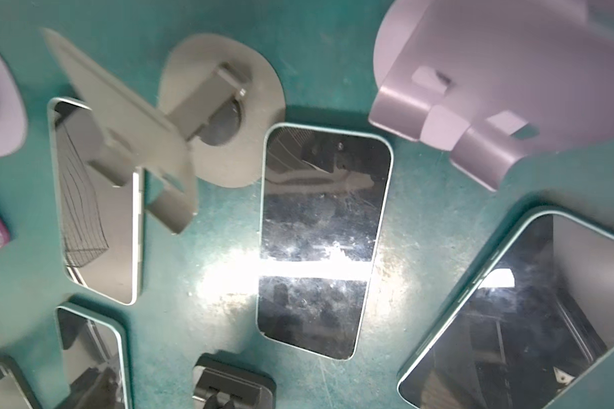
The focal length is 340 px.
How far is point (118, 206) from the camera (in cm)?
26.1
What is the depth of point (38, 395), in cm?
39.0
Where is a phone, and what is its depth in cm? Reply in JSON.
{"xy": [326, 170], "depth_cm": 20.2}
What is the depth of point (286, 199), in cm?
21.6
